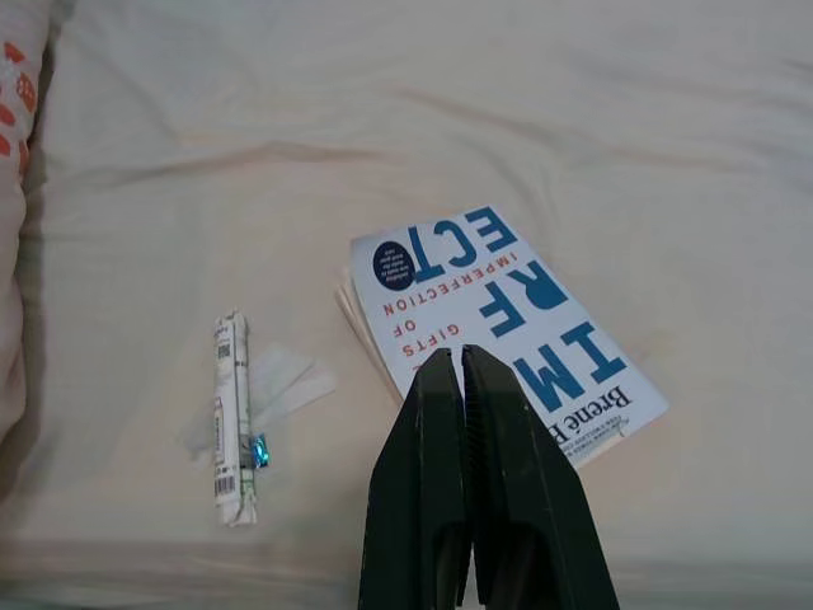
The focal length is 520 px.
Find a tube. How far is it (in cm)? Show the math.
Position in the image: (234, 436)
Edges: (226, 317), (236, 525)
Size in the image = sqrt((236 - 226)^2 + (525 - 317)^2) = 208 px
Actual size ≈ 14.9 cm
Distance = focal length * actual size / size in the image = 520 * 14.9 / 208 = 37.2 cm
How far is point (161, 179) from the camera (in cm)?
49.6
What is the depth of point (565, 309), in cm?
36.3
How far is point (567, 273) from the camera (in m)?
0.39
